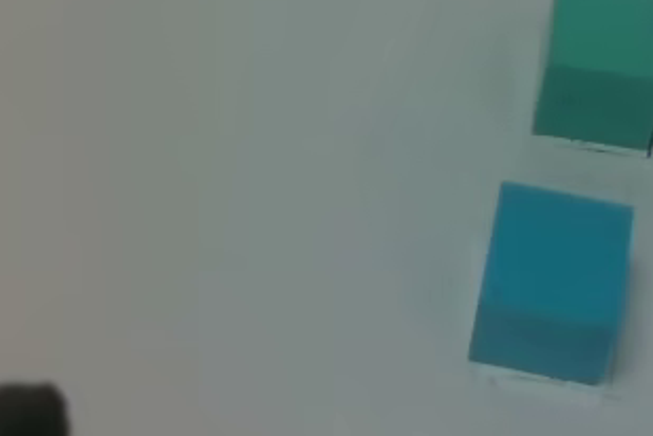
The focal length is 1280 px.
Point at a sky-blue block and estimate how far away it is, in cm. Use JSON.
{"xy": [554, 276], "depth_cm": 36.0}
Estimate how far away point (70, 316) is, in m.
0.379
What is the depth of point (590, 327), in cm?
35.6
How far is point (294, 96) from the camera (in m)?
0.441
